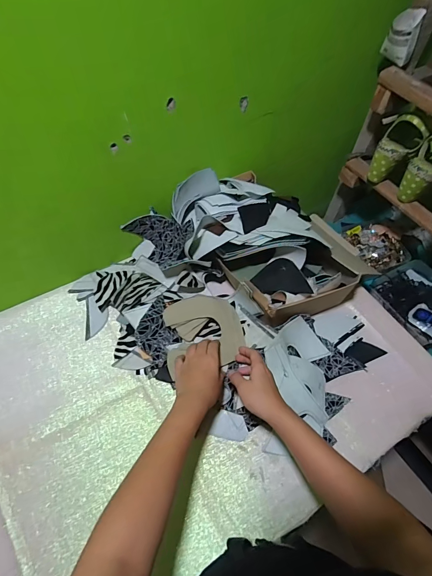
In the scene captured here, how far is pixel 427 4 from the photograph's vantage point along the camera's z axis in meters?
0.627

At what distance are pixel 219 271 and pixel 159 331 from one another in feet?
0.577

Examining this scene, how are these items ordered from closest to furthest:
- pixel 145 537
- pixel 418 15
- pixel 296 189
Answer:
1. pixel 145 537
2. pixel 418 15
3. pixel 296 189

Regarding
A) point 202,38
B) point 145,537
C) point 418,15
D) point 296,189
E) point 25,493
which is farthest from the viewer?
point 296,189

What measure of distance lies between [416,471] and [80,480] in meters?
1.256

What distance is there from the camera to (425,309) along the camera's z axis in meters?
0.793

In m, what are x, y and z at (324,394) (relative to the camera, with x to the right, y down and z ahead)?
(0.200, 0.196, 0.596)

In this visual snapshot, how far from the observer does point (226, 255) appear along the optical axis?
0.592 m

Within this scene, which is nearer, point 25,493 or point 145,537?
point 145,537

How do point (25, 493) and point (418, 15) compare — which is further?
point (418, 15)

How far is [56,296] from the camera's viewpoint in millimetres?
698

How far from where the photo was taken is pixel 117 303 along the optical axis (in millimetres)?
667

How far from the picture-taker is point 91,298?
0.687 m

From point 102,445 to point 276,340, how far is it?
0.338 meters

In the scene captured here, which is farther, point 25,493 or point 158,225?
point 158,225

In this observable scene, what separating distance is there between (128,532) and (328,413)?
402 millimetres

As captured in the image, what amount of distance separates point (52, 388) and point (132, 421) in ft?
0.518

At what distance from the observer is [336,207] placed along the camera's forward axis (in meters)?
1.021

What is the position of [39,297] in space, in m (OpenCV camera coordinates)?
(-0.370, 0.021, 0.706)

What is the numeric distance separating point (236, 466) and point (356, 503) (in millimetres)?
214

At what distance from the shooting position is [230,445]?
1.815 feet

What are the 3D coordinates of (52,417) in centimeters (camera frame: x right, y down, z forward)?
(-27.9, 22.2, 56.5)

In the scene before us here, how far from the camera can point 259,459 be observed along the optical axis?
1.778 feet
